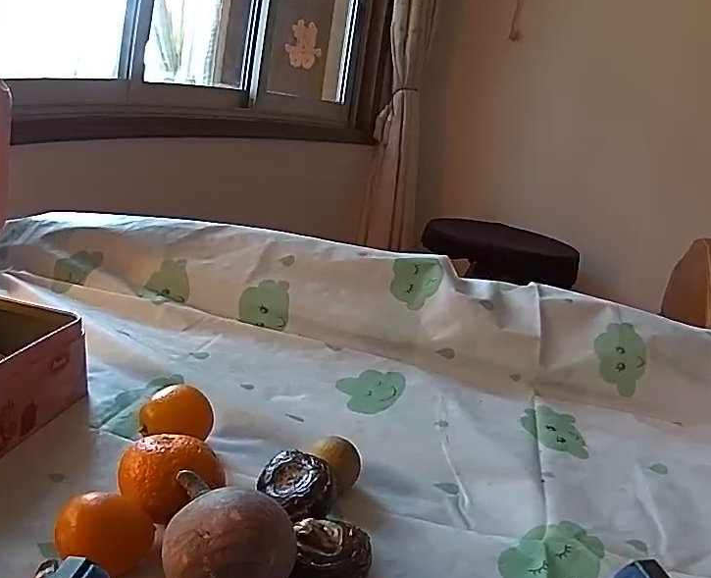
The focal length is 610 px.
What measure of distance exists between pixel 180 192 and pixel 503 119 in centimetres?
148.6

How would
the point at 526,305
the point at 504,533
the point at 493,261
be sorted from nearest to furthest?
the point at 504,533 < the point at 526,305 < the point at 493,261

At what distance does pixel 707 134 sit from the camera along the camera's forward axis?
209.0 cm

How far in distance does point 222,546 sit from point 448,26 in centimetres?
276.0

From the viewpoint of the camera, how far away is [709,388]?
42.1 centimetres

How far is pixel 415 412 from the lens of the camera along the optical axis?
37.0cm

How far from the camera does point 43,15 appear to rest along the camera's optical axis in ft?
4.125

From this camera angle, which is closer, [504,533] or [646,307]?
[504,533]

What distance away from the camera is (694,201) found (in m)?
2.161

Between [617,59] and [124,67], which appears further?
[617,59]

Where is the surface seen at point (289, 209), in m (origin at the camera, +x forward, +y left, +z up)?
(2.160, 0.235, 0.290)

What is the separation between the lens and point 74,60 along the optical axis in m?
1.388

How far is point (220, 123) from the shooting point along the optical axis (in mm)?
1761

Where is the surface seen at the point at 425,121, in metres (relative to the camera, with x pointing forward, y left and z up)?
(2.596, -0.303, 0.750)

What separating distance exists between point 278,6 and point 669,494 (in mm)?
2014

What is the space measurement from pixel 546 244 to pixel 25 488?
2203 millimetres

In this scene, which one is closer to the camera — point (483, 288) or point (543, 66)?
point (483, 288)

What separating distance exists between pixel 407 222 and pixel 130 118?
4.496 feet

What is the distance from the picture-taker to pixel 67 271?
1.665 feet

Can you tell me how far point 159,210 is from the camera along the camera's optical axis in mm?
1646

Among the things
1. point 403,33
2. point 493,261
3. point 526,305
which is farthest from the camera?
point 403,33

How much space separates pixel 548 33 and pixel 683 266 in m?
1.268

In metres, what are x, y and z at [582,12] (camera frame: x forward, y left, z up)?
(2.272, -0.949, 1.223)
